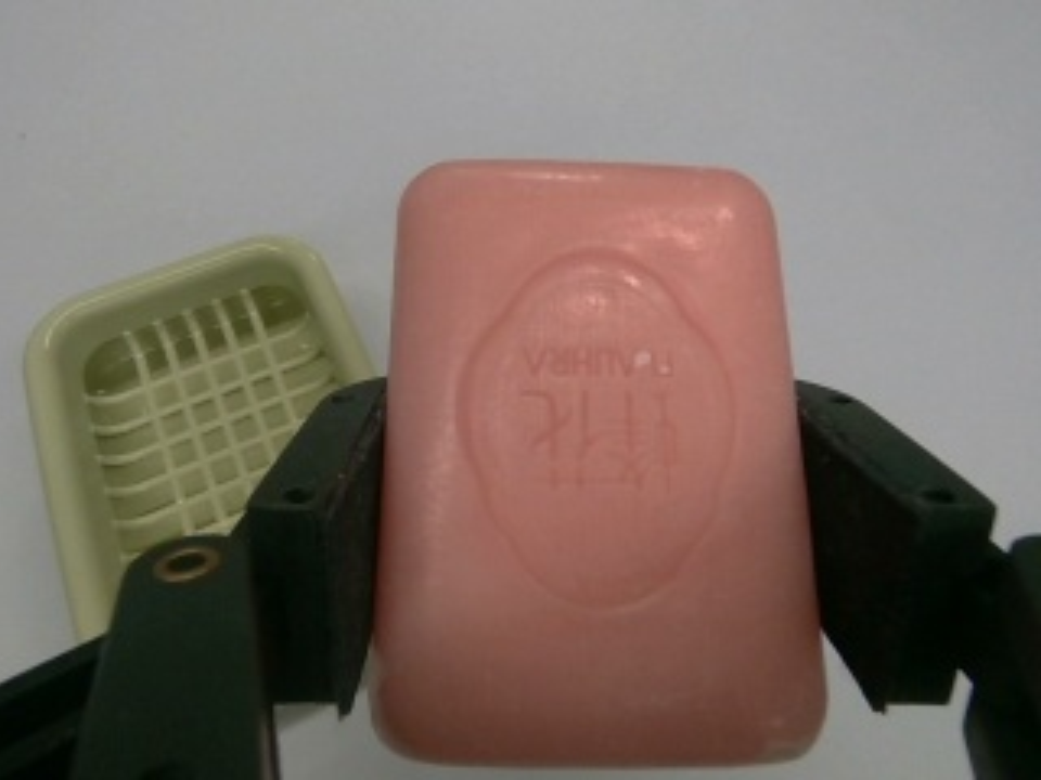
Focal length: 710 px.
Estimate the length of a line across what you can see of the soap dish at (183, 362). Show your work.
Real size ≈ 9.1 cm
Opposite edges: (46, 494), (327, 272)
Size in pixels = √((327 - 46)² + (494 - 272)²) = 358 px
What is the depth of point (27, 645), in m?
0.186
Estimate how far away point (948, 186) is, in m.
0.269
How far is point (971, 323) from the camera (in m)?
0.242
